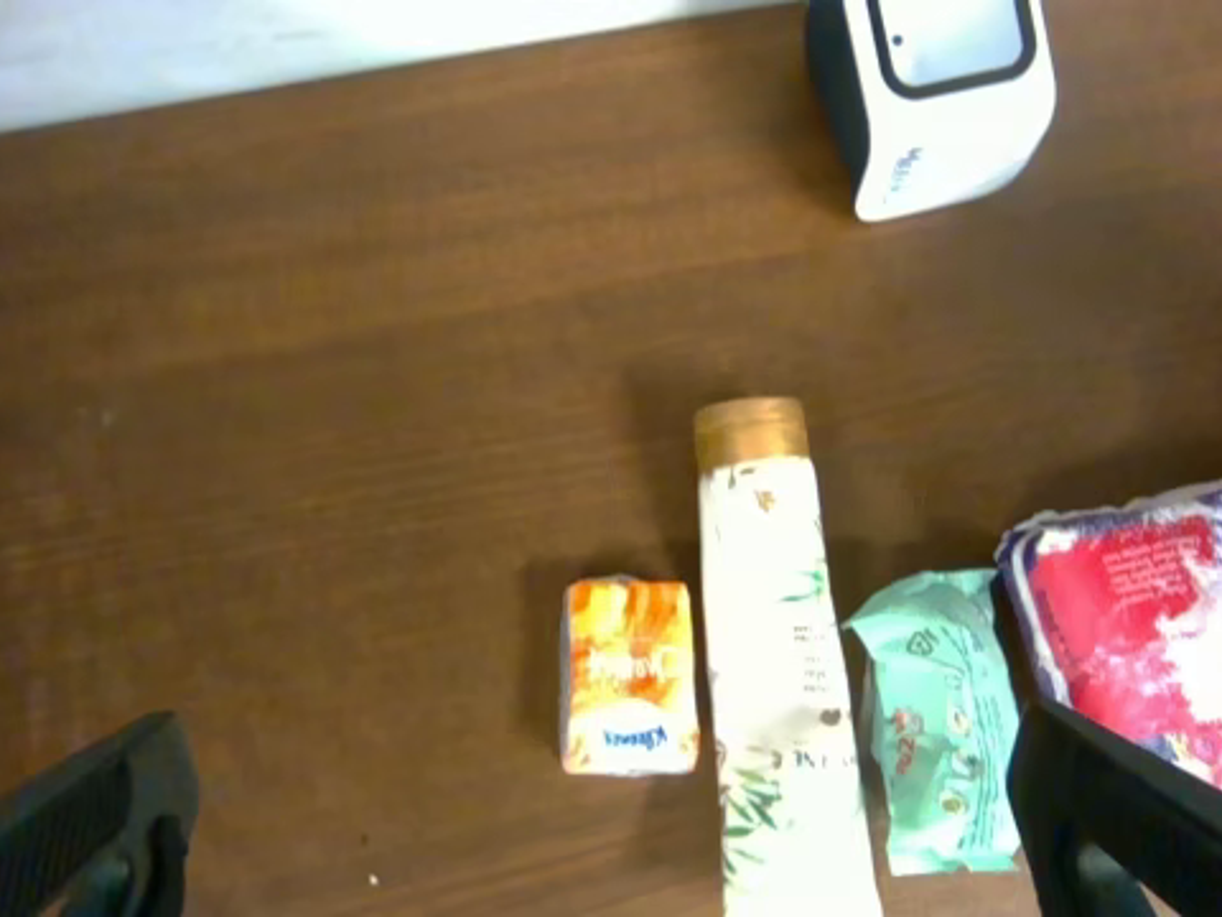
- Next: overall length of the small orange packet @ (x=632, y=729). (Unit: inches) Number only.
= 3.1
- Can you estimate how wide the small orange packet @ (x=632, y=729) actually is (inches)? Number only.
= 2.1
